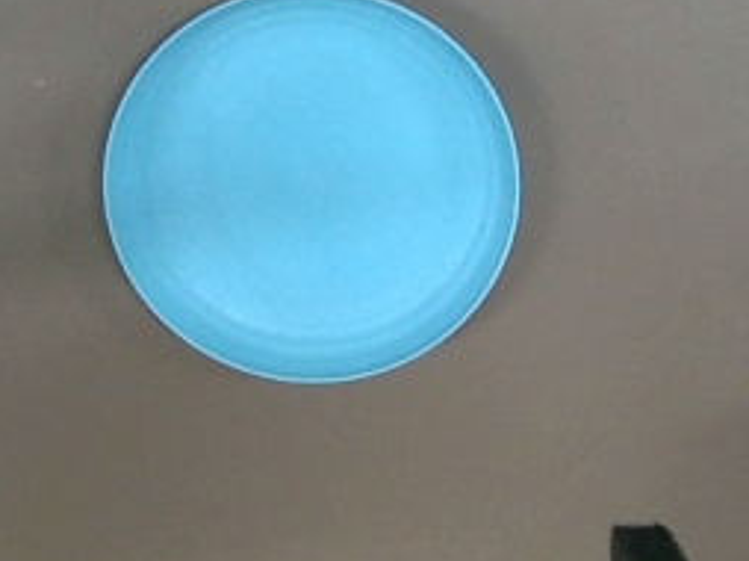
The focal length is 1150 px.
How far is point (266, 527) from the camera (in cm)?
61.8
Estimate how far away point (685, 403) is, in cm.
59.8
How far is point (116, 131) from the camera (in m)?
0.553
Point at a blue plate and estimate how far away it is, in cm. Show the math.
Position in the image: (311, 155)
Opposite edges: (104, 184), (517, 184)
Size in pixels = 517 - 104 = 413 px
True size: about 20.3 cm
Depth = focal length * true size / size in pixels = 1150 * 20.3 / 413 = 56.5 cm
